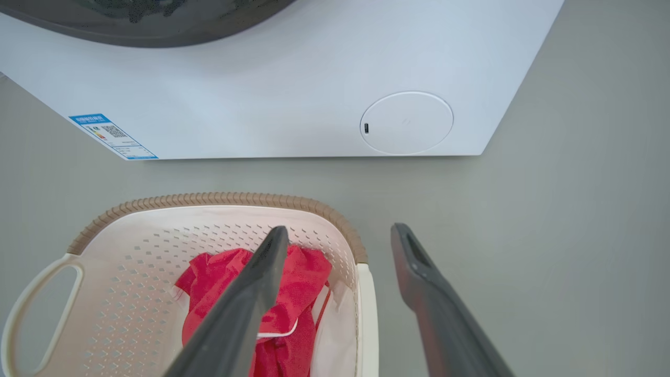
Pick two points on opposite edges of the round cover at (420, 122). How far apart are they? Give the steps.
Physical size ≈ 9.6 cm
Endpoints: (360, 122), (453, 122)
Apparent size = 453 - 360 = 93 px
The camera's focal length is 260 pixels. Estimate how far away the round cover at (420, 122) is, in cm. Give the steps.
Depth = focal length · physical size / apparent size = 260 · 9.6 / 93 = 26.8 cm
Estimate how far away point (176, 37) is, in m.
0.19
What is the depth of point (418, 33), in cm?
18.4
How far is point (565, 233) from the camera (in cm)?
30.1
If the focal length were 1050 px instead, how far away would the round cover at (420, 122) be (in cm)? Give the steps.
Depth = focal length · physical size / apparent size = 1050 · 9.6 / 93 = 108.4 cm
